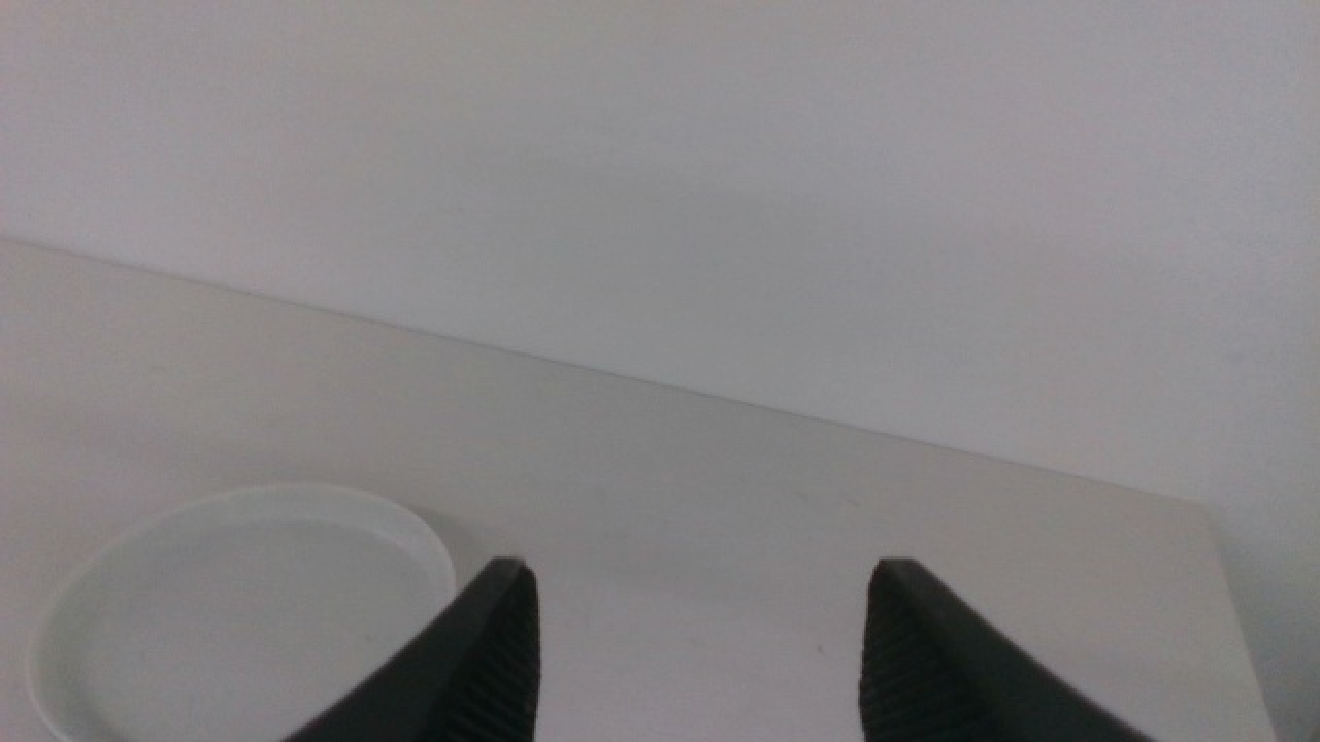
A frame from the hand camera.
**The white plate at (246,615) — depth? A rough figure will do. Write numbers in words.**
forty-seven centimetres

